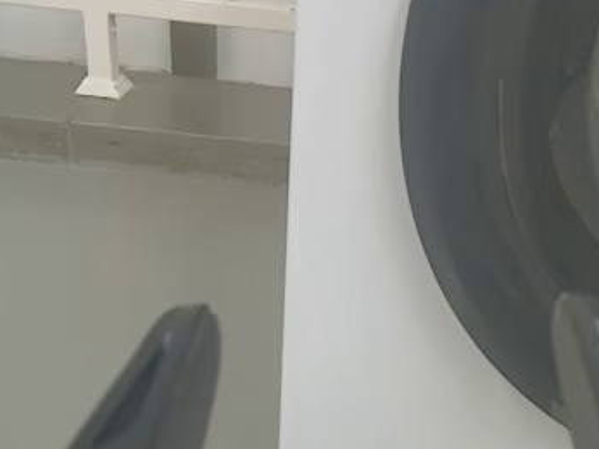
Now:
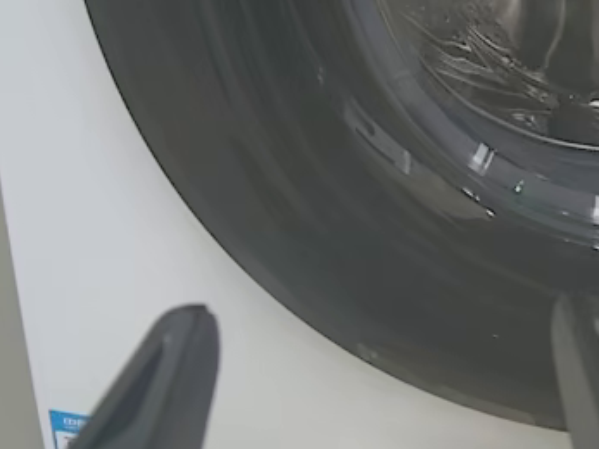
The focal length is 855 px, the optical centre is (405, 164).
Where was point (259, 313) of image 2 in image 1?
[486, 410]
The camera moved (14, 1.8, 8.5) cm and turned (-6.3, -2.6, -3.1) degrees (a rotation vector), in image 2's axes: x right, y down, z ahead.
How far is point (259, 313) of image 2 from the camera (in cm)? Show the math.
Match in image 1: (486, 410)
Lens distortion: small
Corrected for the turn = (486, 410) rotated by (6.3, 2.6, 3.1) degrees = (512, 317)
Parallax in x = 512 - 259 = 253 px
Pixels from centre = 512 - 405 = 107 px
Depth = (focal length × move right - pixels from centre × move ahead) / parallax = (855 × 14 - 107 × 8.5) / 253 = (11970 - 909.5) / 253 = 11060.5 / 253 = 43.7 cm
